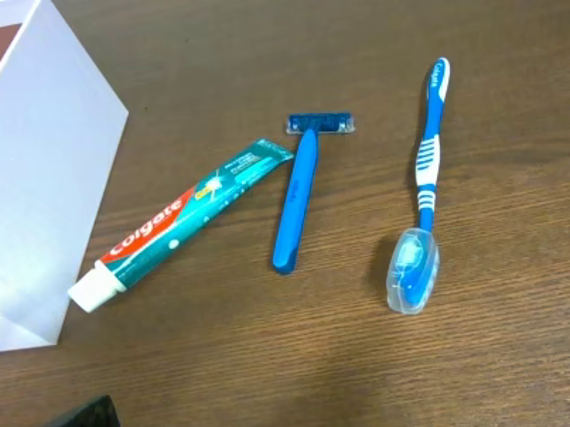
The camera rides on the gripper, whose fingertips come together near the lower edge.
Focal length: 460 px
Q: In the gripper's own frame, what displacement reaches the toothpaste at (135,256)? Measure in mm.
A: 110 mm left; 32 mm down; 148 mm forward.
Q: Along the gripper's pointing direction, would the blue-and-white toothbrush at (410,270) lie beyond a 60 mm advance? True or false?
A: True.
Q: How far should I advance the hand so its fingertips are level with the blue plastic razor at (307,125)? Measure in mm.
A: About 231 mm.
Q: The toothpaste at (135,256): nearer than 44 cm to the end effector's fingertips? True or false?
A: True.
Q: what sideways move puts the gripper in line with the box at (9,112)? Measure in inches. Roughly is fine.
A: 7 in left.
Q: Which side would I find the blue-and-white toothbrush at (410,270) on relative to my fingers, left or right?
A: Right.
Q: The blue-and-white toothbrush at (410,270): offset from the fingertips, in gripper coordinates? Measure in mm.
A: 31 mm right; 22 mm down; 113 mm forward.
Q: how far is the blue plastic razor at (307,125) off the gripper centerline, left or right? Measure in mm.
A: 22 mm left.
